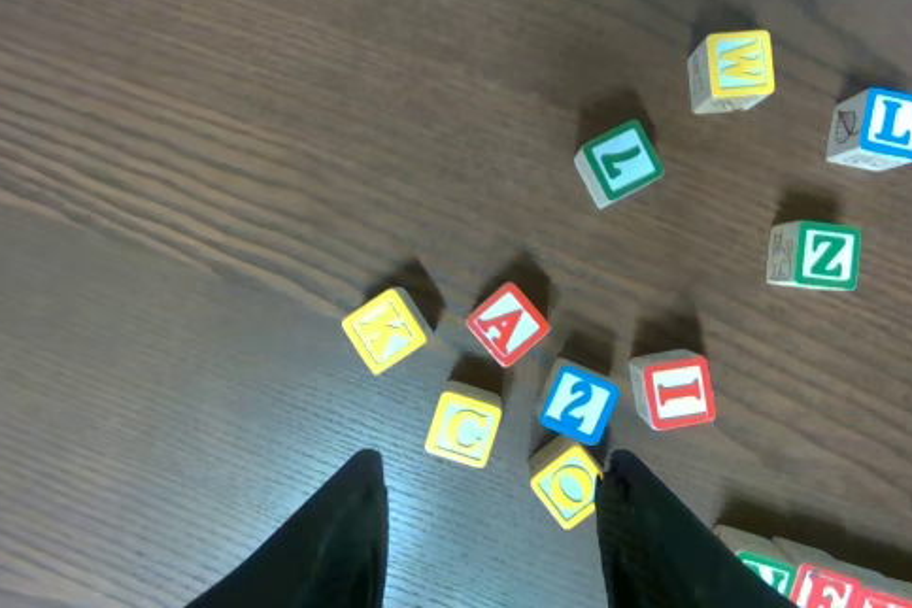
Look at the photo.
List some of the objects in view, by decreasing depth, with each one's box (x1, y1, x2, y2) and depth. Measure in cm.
- yellow letter block: [687, 30, 776, 113]; 28.6 cm
- green letter block: [574, 121, 663, 208]; 28.6 cm
- yellow letter block: [342, 287, 429, 374]; 28.5 cm
- green letter block: [767, 221, 861, 291]; 28.5 cm
- yellow letter block: [425, 381, 502, 468]; 28.4 cm
- yellow letter block: [531, 436, 602, 529]; 28.4 cm

